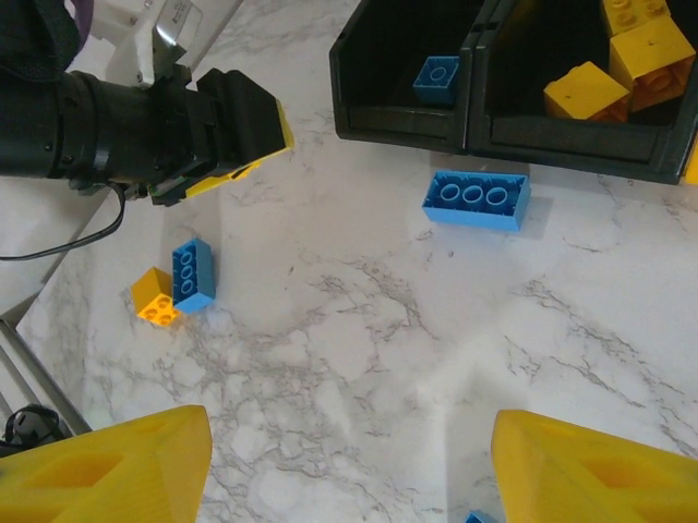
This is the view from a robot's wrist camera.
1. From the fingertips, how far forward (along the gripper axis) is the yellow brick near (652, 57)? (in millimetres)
211 mm from the fingertips.
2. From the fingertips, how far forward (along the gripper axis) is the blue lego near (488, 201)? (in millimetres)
200 mm from the fingertips.
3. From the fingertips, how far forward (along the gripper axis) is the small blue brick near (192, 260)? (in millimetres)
288 mm from the fingertips.
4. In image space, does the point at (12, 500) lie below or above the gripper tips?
In the picture, the point at (12, 500) is below the gripper tips.
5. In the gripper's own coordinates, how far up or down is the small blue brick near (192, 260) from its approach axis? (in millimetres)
Move 89 mm down.
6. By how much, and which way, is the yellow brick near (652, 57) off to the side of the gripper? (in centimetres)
17.6 cm right.
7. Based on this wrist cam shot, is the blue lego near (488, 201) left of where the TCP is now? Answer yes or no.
No.
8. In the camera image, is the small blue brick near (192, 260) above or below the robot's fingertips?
The small blue brick near (192, 260) appears above the robot's fingertips in the camera image.
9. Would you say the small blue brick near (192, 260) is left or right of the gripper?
Left, judging by the image.
